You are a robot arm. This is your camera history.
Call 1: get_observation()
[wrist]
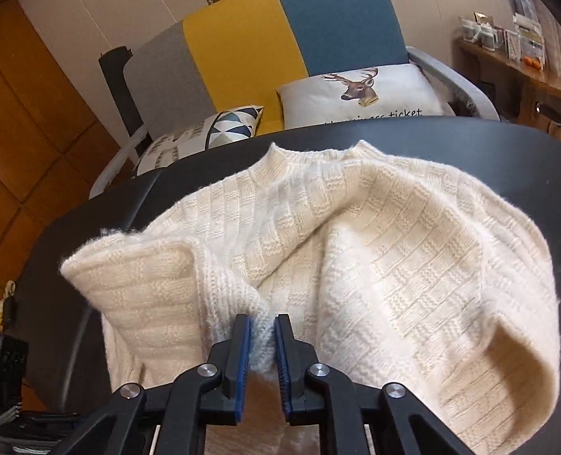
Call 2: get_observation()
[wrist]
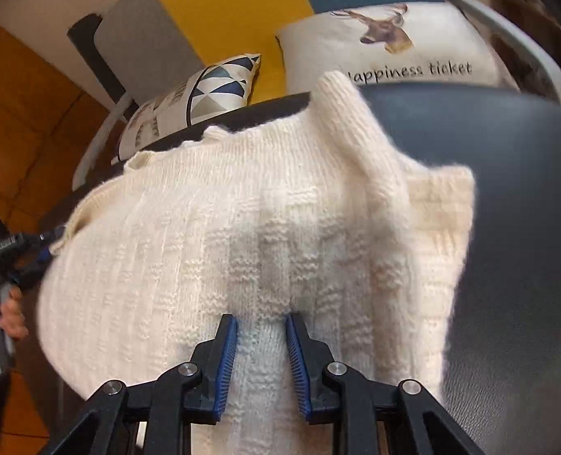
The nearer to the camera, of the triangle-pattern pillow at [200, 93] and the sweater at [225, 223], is the sweater.
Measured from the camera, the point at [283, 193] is 14.6 centimeters away.
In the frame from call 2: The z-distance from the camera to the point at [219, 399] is 6.2 centimeters.
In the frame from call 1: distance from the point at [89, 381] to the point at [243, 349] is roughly 30.2 centimeters
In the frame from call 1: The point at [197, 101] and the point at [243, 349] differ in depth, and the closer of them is the point at [243, 349].
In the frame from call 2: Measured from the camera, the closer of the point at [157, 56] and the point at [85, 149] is the point at [157, 56].
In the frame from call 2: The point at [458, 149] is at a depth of 13.3 centimeters.
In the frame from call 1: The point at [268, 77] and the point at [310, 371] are 94.1 centimeters apart.
